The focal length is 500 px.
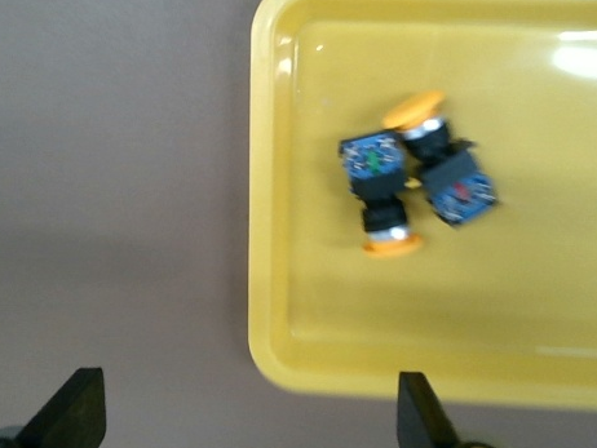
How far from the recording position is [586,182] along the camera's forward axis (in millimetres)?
325

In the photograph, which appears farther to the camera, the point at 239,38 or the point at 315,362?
the point at 315,362

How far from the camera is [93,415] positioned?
0.473 feet

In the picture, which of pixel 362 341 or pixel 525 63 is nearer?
pixel 525 63

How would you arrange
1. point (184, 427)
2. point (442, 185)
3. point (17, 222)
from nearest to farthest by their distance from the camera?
point (442, 185), point (17, 222), point (184, 427)

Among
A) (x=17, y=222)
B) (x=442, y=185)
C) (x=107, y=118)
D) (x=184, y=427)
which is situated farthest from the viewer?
(x=184, y=427)

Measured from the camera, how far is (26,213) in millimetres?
350

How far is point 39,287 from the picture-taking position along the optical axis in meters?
0.365

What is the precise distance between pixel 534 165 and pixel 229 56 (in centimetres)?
21.0

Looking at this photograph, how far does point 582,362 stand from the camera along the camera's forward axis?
1.161ft

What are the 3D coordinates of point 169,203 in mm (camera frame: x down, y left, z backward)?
(-15, 89, -344)

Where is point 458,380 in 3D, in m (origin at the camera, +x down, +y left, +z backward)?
(0.105, -0.107, -0.343)

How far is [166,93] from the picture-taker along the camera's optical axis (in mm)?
324

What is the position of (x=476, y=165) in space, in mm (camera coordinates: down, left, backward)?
(-35, -107, -300)

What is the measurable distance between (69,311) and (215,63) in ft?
0.692

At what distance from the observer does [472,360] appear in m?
0.355

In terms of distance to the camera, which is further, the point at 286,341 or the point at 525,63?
the point at 286,341

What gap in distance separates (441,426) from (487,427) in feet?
0.969

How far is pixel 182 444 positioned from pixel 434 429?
0.325 m

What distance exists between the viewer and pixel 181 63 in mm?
318

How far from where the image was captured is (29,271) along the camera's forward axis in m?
0.362

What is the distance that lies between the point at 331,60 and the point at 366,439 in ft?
0.909

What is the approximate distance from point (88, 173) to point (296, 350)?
19.0cm
